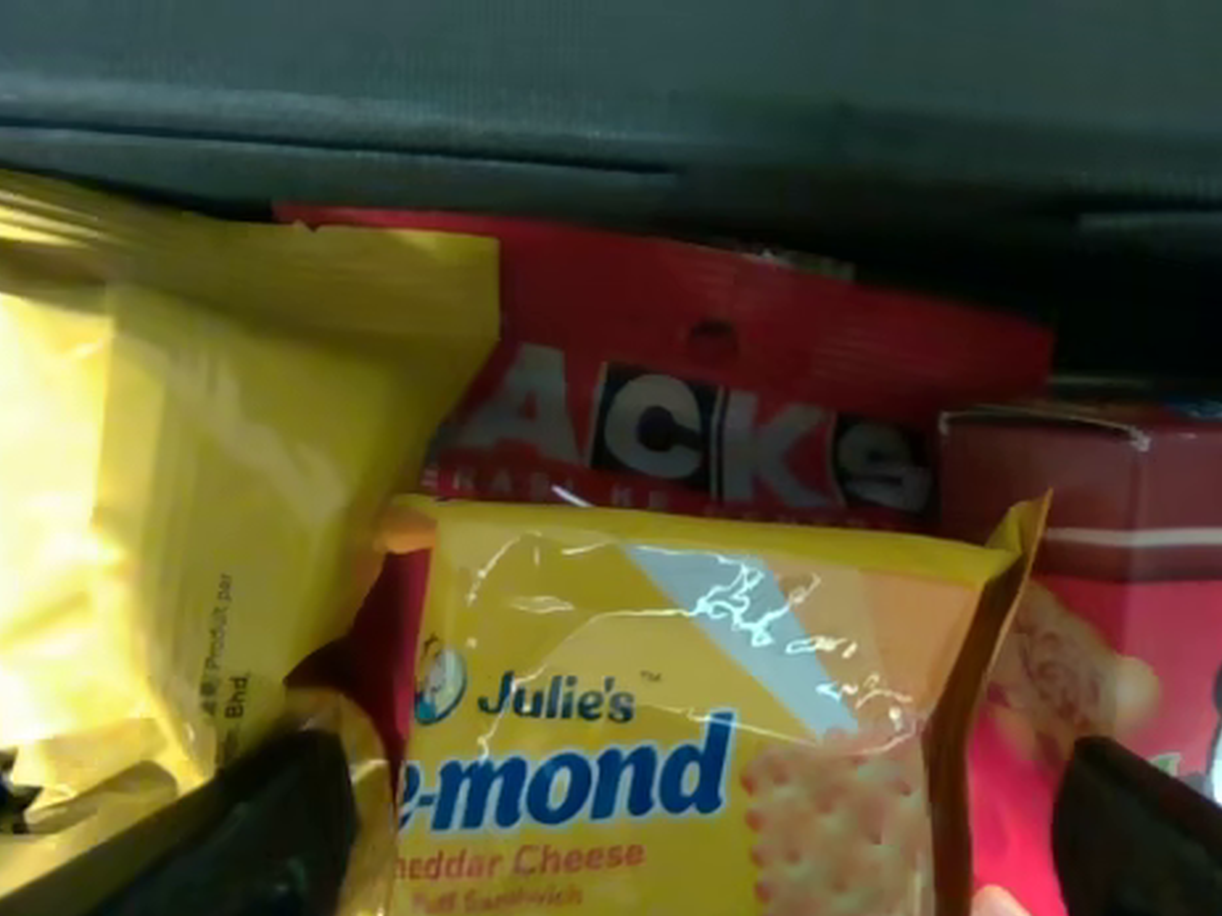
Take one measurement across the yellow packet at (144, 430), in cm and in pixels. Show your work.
Physical span ≈ 5.7 cm
Edges: (94, 786), (175, 211)
Apparent span = √((175 - 94)² + (786 - 211)²) = 581 px
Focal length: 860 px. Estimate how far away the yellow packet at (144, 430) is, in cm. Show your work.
Distance from the camera = focal length · physical span / apparent span = 860 · 5.7 / 581 = 8.4 cm
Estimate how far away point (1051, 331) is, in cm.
13.6
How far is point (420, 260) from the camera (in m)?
0.103
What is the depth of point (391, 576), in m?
0.095
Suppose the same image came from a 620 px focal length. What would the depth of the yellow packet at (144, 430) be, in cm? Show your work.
Distance from the camera = focal length · physical span / apparent span = 620 · 5.7 / 581 = 6.1 cm
